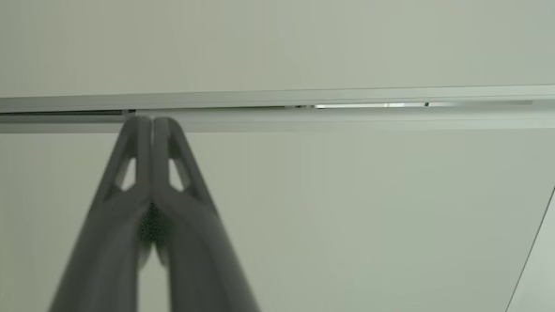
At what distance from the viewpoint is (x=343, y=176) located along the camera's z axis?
807 millimetres

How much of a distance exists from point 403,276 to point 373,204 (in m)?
0.172

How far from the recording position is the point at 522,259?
960mm

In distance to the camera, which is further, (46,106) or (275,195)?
(275,195)

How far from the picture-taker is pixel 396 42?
701mm

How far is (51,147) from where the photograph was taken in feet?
2.209

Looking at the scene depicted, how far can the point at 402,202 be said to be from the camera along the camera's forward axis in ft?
2.784

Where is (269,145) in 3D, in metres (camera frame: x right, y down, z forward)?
(-0.015, -0.017, 0.752)

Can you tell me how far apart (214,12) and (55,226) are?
451mm

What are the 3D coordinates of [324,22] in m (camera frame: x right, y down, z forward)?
(0.068, -0.195, 0.690)

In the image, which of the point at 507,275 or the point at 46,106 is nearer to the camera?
the point at 46,106

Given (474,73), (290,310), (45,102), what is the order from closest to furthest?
1. (45,102)
2. (474,73)
3. (290,310)

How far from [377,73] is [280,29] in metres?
0.156

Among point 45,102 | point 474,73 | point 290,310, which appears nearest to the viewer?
point 45,102

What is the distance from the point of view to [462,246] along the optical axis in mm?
919

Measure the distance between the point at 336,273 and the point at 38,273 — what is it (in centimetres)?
53.4

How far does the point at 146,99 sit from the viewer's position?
0.675 metres

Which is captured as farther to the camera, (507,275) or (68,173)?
(507,275)

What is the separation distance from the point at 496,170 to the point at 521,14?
0.849ft

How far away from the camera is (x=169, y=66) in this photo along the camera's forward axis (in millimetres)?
666

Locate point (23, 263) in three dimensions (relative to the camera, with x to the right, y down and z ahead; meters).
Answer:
(-0.443, 0.198, 0.765)

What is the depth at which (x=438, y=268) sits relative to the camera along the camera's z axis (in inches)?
36.71

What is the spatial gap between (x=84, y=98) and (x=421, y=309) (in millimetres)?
728
